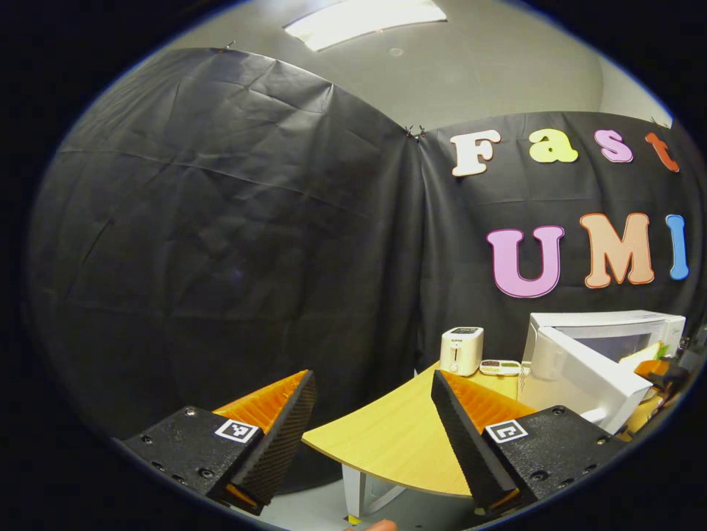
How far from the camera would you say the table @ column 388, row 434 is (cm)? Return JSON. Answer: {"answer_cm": 34}
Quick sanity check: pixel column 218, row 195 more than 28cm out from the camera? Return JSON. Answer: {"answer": true}
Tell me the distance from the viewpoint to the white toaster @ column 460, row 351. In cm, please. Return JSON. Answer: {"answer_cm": 63}
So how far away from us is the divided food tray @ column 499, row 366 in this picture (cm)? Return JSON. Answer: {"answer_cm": 64}
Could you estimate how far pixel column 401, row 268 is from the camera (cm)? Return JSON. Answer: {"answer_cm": 90}
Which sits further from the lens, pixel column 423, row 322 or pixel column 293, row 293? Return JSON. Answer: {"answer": "pixel column 423, row 322"}
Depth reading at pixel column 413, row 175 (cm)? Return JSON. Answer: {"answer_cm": 106}
